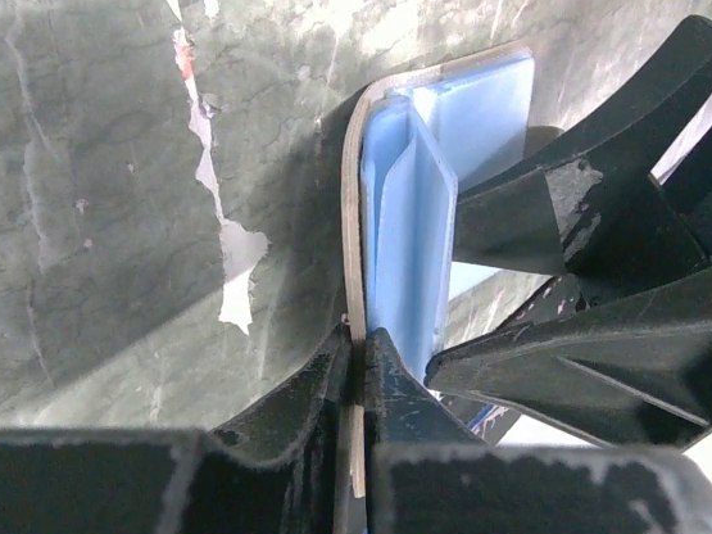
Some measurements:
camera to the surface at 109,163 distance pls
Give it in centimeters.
12.3 cm.

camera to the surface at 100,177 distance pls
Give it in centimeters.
12.3 cm.

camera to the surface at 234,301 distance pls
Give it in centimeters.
16.5 cm.

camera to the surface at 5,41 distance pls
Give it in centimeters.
10.1 cm.

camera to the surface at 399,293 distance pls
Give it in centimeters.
14.7 cm.

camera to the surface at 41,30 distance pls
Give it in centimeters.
10.4 cm.

